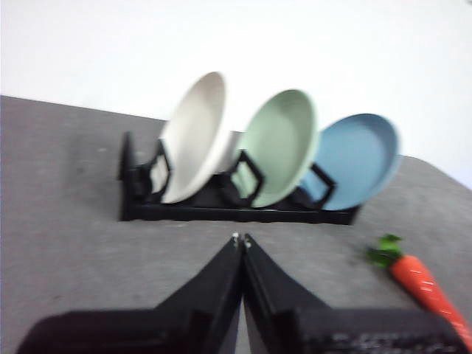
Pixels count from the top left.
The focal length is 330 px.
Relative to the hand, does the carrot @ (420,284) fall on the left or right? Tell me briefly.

Relative to my fingers, the carrot @ (420,284) is on my right.

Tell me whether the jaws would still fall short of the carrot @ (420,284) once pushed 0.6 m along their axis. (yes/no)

no

